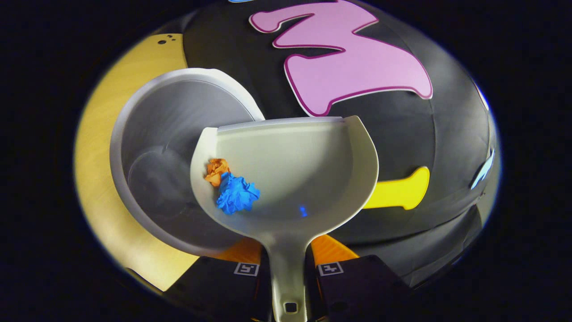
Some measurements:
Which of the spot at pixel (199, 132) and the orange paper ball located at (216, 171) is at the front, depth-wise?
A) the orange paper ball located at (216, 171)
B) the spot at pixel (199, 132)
A)
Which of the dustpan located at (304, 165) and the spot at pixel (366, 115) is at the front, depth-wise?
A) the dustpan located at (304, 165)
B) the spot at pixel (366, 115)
A)
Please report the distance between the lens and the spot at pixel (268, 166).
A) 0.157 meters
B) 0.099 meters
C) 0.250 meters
A)
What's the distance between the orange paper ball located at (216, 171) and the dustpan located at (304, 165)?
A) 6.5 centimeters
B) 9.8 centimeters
B)
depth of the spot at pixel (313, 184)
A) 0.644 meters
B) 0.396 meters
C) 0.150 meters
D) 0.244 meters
C)
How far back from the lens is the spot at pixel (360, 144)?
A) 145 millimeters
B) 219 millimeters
A)
